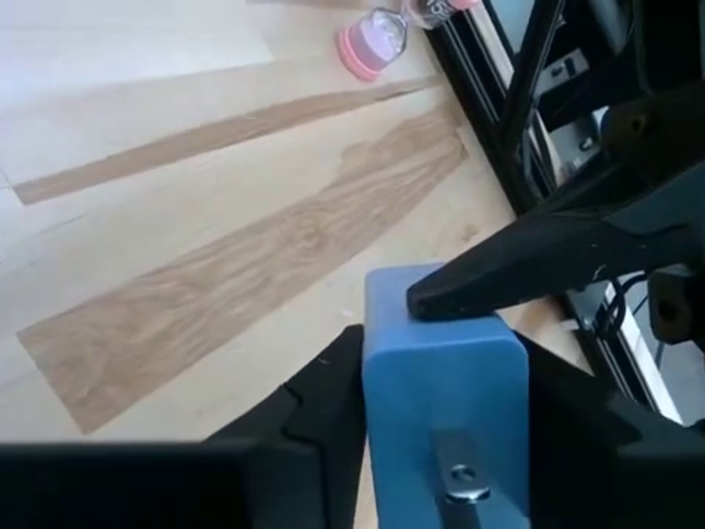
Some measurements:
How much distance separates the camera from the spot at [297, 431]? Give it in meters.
0.062 m
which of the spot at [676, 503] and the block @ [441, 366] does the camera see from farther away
the block @ [441, 366]
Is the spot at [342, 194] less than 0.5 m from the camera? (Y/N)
Y
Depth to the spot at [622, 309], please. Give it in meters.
0.481 m
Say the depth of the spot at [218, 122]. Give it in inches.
10.6 in
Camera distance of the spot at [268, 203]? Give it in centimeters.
27.6 cm
